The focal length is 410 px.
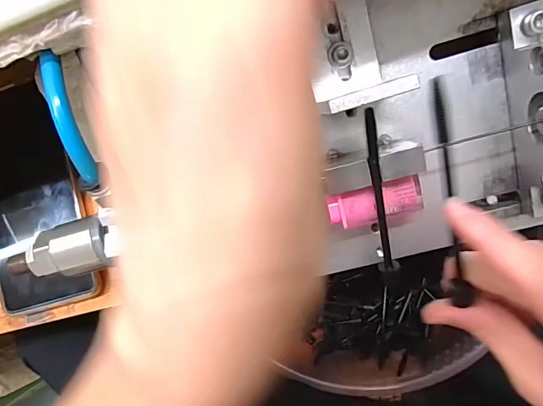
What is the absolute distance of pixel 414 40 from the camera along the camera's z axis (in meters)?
0.221

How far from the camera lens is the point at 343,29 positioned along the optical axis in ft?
0.706

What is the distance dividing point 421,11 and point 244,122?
0.607ft

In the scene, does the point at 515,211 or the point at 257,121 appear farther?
the point at 515,211

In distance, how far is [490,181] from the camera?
0.240 m

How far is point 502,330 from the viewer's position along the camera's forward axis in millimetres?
178

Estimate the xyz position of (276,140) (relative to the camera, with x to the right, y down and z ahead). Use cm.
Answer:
(0.1, -1.2, 8.0)

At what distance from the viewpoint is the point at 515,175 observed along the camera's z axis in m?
0.237

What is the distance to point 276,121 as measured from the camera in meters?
0.080

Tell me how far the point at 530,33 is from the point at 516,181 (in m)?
0.077

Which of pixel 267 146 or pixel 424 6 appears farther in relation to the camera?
pixel 424 6

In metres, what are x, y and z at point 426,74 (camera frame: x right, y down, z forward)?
(0.082, -0.068, 0.225)

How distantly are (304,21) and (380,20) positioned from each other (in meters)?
0.158

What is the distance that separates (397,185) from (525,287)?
7.8cm

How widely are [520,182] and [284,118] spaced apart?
20.8 cm

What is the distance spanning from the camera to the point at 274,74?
7.7 cm

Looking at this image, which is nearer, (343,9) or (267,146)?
(267,146)

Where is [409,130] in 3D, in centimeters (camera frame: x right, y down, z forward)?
(7.6, -4.0, 23.2)

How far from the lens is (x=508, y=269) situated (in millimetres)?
154

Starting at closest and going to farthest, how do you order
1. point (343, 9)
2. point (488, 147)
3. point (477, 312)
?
point (477, 312)
point (343, 9)
point (488, 147)

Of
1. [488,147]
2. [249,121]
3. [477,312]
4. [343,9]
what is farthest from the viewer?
[488,147]

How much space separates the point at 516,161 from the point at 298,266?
0.196m

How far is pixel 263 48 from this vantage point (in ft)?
0.243
